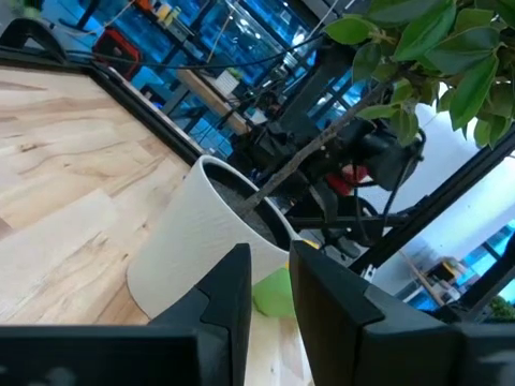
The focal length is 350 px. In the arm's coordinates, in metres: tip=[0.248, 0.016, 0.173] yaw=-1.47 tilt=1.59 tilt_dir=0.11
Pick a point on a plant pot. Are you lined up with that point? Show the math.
Plant pot: at (199, 229)
Spot straight below the gripper: below the image
Gap right in the image: about 0.013 m
Gap up in the image: about 0.168 m
Image right, in the arm's axes = (cos(yaw), sin(yaw)) = (cos(-1.47), sin(-1.47)) = (0.101, -0.995)
Image up, in the arm's axes = (-sin(yaw), cos(yaw)) = (0.995, 0.101)
Move = gap right * image right + gap up * image up = 0.013 * (0.101, -0.995) + 0.168 * (0.995, 0.101) = (0.168, 0.004) m
Target = tip + move = (0.248, 0.016) + (0.168, 0.004) = (0.416, 0.020) m
Distance to move = sqrt(0.168^2 + 0.004^2) = 0.168 m
Lined up (within 0.02 m)? 0.168 >= 0.02, so no
